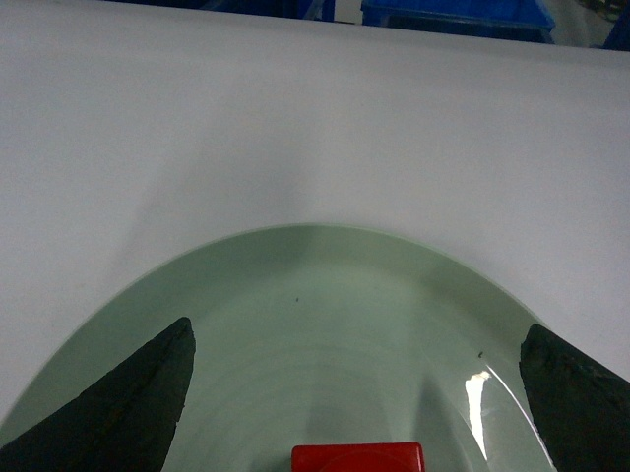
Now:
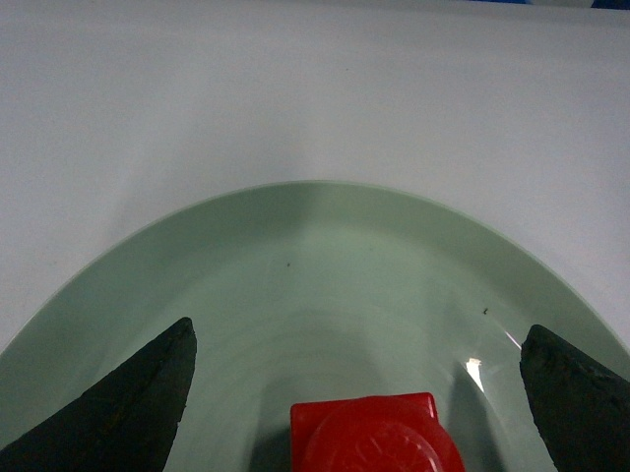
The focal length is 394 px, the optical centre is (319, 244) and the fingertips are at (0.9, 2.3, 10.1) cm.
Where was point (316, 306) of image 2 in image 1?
[317, 342]
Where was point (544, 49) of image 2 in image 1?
[556, 90]
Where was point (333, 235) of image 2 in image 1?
[334, 275]
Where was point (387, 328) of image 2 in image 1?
[384, 368]
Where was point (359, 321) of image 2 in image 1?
[357, 359]
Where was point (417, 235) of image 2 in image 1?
[415, 278]
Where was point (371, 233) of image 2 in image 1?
[370, 274]
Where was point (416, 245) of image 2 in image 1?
[414, 287]
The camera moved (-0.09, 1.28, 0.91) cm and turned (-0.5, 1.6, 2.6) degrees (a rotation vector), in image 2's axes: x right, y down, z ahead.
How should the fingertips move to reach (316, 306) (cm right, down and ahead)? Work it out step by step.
Same point in image 1: (317, 342)
Lens distortion: small
Without the rotation = (317, 342) rotated by (0.5, -1.6, -2.6) degrees = (310, 339)
Shift in y = 339 - 306 = 33 px
Pixels from centre = 339 - 244 = 95 px
Depth = (focal length × move down - pixels from centre × move ahead) / shift = (394 × 1.28 - 95 × 0.91) / 33 = (504.32 - 86.45) / 33 = 417.87 / 33 = 12.7 cm
Right of the camera = (x - centre x) × depth / focal length = (316 - 319) × 12.7 / 394 = -0.1 cm
Down from the camera = (y - centre y) × depth / focal length = (306 - 244) × 12.7 / 394 = 2.0 cm
From the fingertips = (right, down, depth) - fingertips = (-0.1, 2.0, 12.7) - (0.9, 2.3, 10.1) = (-1.0, -0.3, 2.6) cm
Would closing now pinch that exact spot? no
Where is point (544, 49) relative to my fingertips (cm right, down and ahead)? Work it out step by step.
Same point in image 1: (556, 90)
Lens distortion: small
Without the rotation = (556, 90) rotated by (0.5, -1.6, -2.6) degrees = (535, 78)
Shift in y = 78 - 49 = 29 px
Pixels from centre = 78 - 244 = -166 px
Depth = (focal length × move down - pixels from centre × move ahead) / shift = (394 × 1.28 - (-166) × 0.91) / 29 = (504.32 - (-151.06)) / 29 = 655.38 / 29 = 22.6 cm
Right of the camera ≈ 13.2 cm
Down from the camera ≈ -11.4 cm
From the fingertips = (right, down, depth) - fingertips = (13.2, -11.4, 22.6) - (0.9, 2.3, 10.1) = (12.3, -13.7, 12.5) cm
Would closing now pinch that exact spot? no
